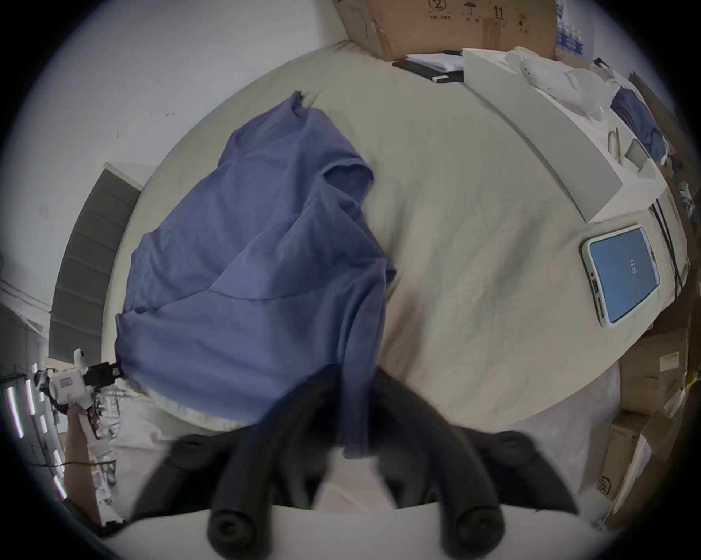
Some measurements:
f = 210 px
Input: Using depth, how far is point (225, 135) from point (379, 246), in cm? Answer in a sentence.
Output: The 3D distance between point (225, 135) and point (379, 246) comes to 50.6 cm.
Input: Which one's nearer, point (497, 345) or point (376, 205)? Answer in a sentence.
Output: In the comparison between point (497, 345) and point (376, 205), the closer to the camera is point (497, 345).
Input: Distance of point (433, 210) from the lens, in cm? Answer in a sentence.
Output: Relative to the camera, point (433, 210) sits at a depth of 15.2 cm.
